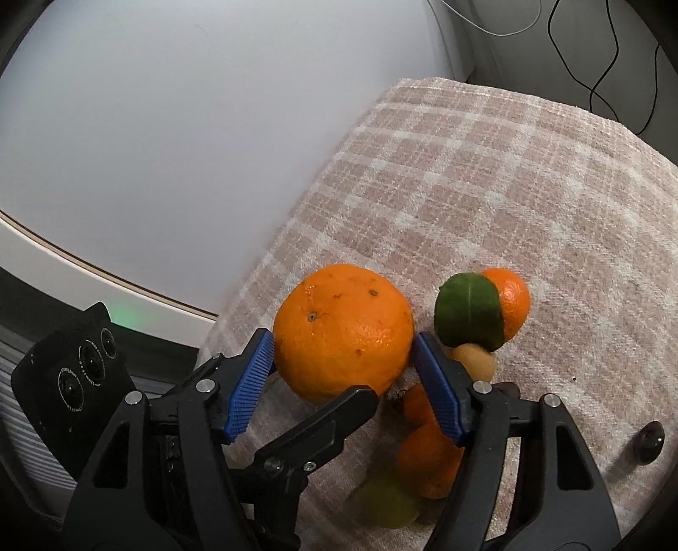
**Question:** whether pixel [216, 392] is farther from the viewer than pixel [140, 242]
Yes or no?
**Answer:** no

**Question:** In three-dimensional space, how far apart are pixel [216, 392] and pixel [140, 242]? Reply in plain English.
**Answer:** The segment joining pixel [216, 392] and pixel [140, 242] has a length of 18.0 centimeters.

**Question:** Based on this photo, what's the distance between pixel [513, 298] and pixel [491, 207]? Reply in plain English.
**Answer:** Taking depth into account, pixel [513, 298] and pixel [491, 207] are 7.3 centimeters apart.

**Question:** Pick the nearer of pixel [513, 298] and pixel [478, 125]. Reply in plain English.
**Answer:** For pixel [513, 298] versus pixel [478, 125], closer to the camera is pixel [513, 298].

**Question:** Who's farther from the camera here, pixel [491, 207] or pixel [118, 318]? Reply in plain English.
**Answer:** Comparing pixel [491, 207] with pixel [118, 318], the object at greater depth is pixel [118, 318].

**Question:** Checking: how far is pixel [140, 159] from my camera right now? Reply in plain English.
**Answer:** Pixel [140, 159] lies at roughly 14.7 centimeters from the camera.

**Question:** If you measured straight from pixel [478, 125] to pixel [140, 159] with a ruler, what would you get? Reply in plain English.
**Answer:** The actual distance between pixel [478, 125] and pixel [140, 159] is close to 27.0 centimeters.

